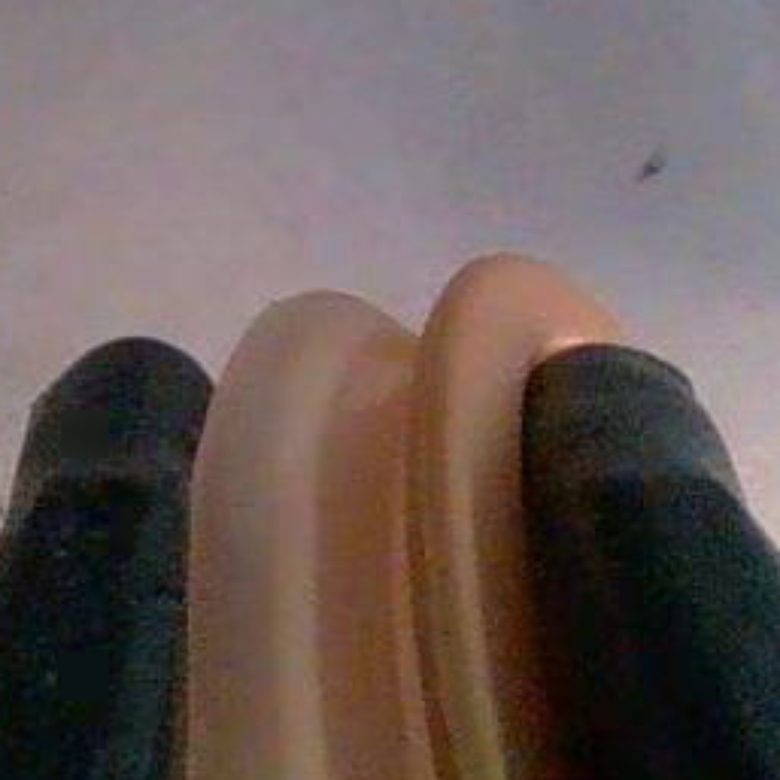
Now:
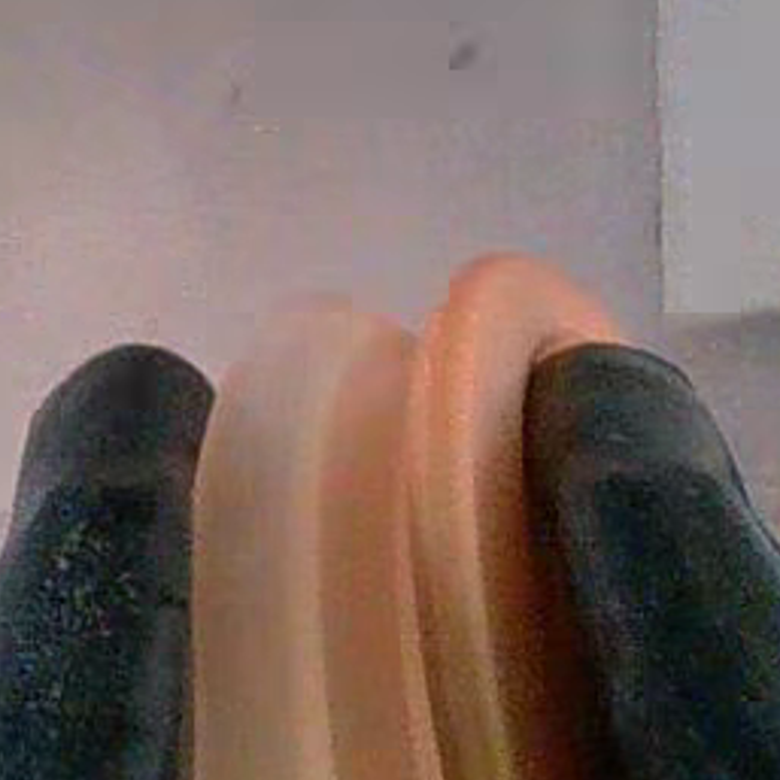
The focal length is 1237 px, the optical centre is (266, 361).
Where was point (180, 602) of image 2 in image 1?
on the gripper
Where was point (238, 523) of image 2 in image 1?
moved
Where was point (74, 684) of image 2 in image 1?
on the gripper
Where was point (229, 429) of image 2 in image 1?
moved
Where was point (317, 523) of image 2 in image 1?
moved
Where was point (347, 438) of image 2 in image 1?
moved
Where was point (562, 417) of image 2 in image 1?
on the gripper
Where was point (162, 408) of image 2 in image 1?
on the gripper
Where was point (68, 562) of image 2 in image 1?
on the gripper
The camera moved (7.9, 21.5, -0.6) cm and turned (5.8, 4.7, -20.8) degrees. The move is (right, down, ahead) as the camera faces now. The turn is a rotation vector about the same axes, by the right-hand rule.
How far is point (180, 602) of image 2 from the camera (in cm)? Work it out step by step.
In image 1: it moves with the camera, so can't triangulate
Depth: about 7.2 cm
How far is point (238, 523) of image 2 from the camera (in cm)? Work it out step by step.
In image 1: it moved, so can't triangulate
Depth: about 8.2 cm
